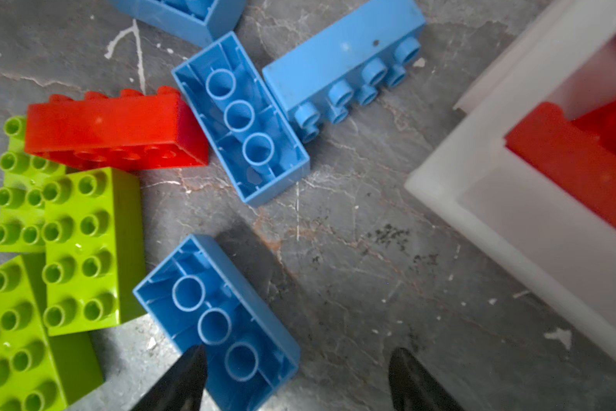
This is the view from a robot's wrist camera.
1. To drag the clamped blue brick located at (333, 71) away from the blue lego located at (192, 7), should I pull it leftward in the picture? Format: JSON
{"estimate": "no"}
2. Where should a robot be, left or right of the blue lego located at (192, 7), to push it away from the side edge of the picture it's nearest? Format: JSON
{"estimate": "left"}
